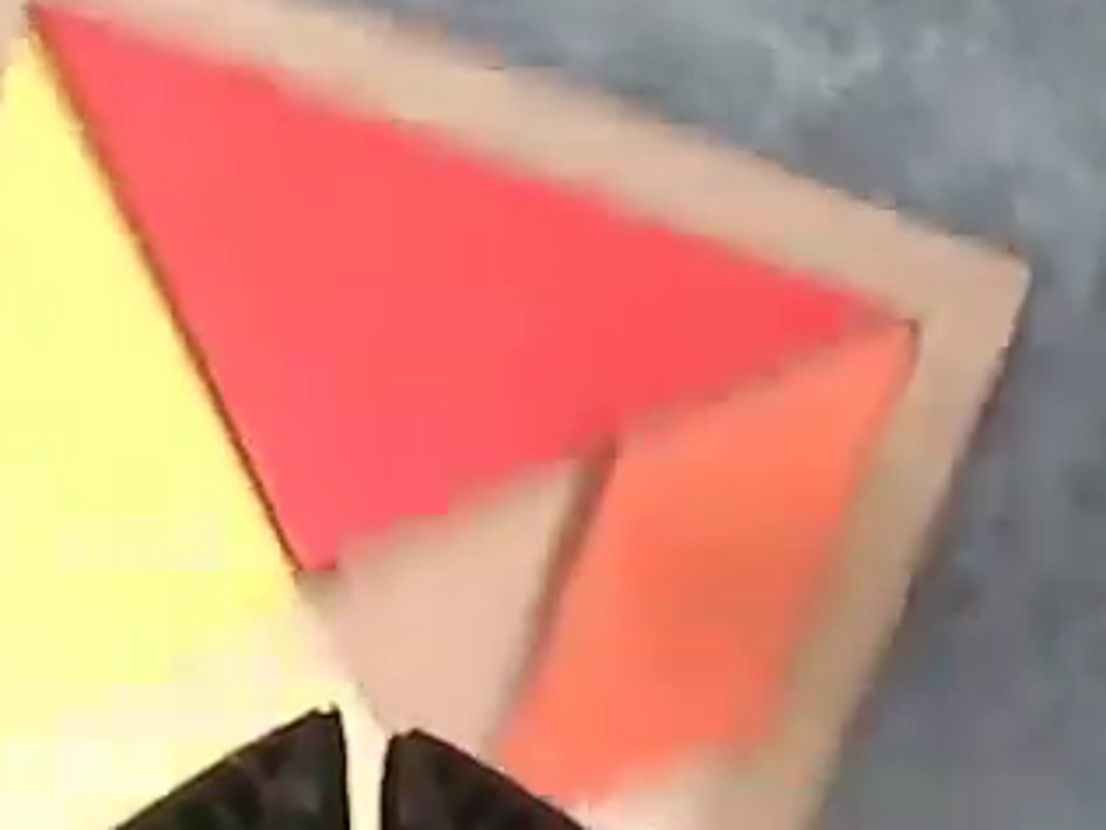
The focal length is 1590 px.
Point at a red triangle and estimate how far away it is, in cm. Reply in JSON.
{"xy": [421, 323], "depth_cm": 17.3}
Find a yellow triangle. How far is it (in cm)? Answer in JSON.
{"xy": [54, 534], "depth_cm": 17.6}
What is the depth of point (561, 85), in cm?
18.0
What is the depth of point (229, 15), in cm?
17.1
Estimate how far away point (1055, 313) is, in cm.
18.1
